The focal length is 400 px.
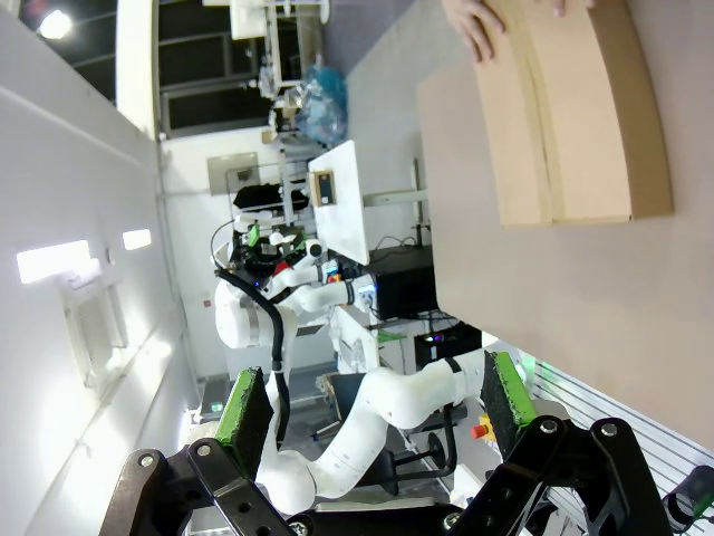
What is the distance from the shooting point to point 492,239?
792 mm

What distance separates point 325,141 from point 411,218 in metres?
1.523

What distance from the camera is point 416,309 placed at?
209.9 cm

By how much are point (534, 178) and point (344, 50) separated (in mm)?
4067

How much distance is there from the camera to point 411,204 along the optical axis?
10.356 feet

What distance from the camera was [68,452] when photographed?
5.270 ft

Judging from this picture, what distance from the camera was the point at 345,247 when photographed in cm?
208.1

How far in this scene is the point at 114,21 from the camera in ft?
13.404

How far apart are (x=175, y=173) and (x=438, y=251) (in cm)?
500.7

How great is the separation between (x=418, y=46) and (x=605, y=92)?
2.525 meters

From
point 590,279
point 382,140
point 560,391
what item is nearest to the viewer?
point 590,279

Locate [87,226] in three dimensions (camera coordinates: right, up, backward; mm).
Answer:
(-1983, 377, -2508)

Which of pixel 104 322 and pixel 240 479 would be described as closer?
pixel 240 479

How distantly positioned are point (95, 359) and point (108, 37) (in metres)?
4.546

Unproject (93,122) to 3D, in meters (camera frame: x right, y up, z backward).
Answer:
(-2.201, 1.292, -2.701)

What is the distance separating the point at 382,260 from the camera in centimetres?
230.8

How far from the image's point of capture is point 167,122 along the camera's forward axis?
4986mm

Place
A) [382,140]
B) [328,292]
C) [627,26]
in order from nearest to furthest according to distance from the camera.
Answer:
[627,26] < [328,292] < [382,140]

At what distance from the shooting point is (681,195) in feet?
1.205

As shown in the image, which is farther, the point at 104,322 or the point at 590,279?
the point at 104,322

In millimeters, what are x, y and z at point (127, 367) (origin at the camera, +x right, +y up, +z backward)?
(-1822, -718, -2811)

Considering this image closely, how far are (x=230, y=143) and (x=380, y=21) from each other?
9.934ft

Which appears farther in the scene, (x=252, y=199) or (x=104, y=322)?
(x=252, y=199)
